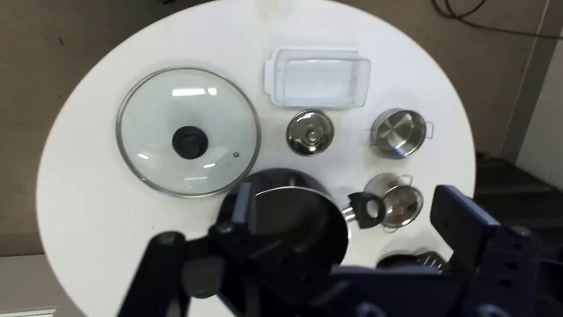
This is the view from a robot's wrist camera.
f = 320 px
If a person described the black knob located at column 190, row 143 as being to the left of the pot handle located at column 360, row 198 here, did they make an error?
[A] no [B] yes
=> [A] no
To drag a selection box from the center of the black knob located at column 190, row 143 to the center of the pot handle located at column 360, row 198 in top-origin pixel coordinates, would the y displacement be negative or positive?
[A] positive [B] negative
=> [A] positive
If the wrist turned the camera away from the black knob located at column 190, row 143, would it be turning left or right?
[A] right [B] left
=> [A] right
